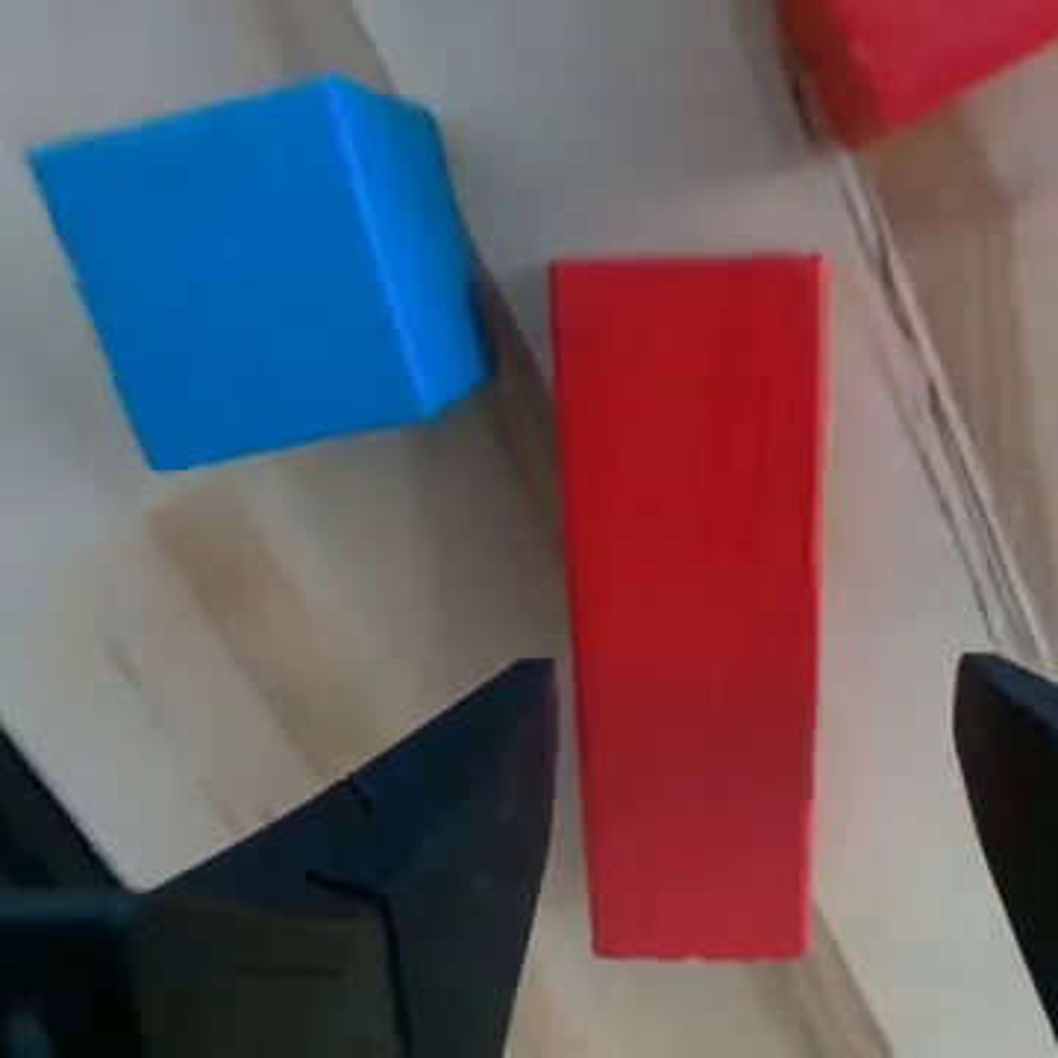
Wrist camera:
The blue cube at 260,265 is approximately 39 mm in width.
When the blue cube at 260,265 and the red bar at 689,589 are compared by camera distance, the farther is the red bar.
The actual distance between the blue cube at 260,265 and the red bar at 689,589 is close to 54 mm.
